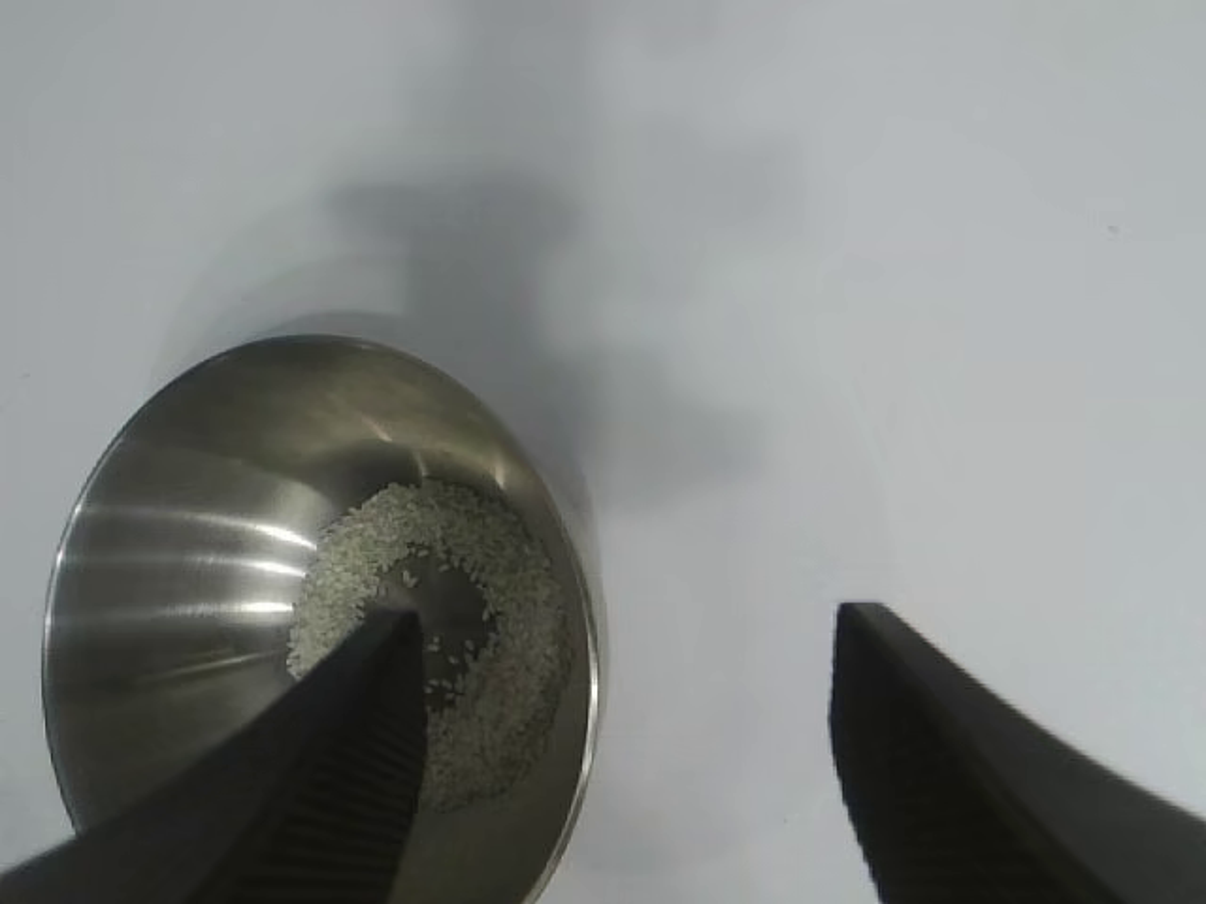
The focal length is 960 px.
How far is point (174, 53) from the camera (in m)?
0.317
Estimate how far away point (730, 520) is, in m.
0.247
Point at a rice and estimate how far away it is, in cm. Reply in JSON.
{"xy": [472, 661], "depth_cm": 25.8}
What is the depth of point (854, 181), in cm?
25.0
